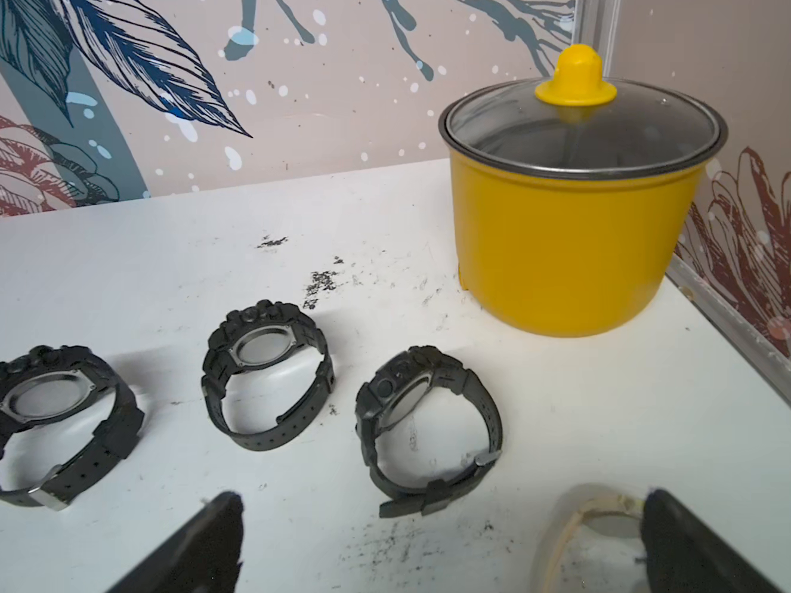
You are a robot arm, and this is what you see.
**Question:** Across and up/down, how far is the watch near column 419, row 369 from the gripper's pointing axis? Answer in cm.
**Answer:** 1.3 cm to the left, 4.2 cm down

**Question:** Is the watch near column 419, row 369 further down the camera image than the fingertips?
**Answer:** no

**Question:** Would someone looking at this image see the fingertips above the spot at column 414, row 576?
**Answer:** yes

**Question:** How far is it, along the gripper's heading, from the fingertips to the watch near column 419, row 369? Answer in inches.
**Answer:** 4.1 in

